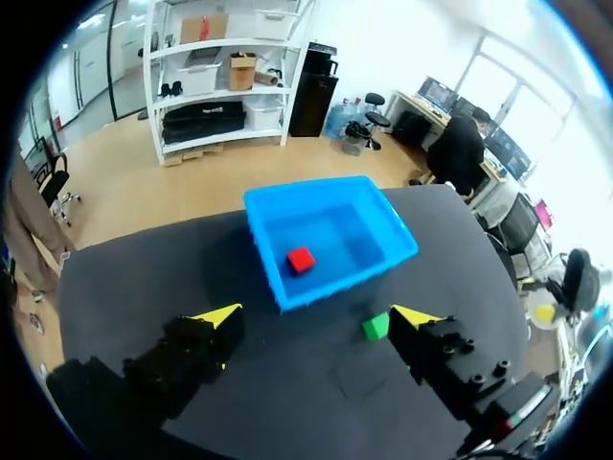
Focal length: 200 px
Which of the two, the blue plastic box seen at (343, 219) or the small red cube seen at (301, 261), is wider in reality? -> The blue plastic box.
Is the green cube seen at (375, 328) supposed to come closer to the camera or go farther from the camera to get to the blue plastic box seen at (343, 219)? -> Farther.
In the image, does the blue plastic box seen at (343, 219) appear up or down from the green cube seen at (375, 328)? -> Up.
